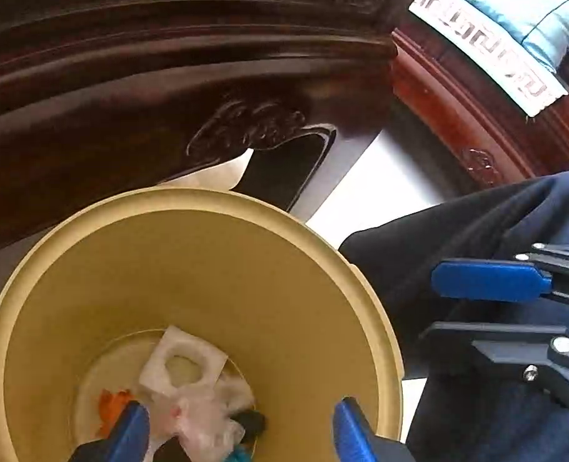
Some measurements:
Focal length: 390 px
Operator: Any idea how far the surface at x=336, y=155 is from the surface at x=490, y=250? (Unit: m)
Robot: It comes to 0.242 meters.
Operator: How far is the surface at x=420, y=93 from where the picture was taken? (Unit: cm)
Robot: Looks like 77.3 centimeters.
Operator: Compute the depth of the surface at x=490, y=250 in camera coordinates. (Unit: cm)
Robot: Its depth is about 27.0 centimeters.
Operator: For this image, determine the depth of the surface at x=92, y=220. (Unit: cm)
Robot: It's roughly 24.7 centimeters from the lens.
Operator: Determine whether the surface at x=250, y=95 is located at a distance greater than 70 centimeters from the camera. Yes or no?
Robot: No
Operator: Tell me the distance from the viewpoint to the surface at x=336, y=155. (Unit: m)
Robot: Roughly 0.468 meters.
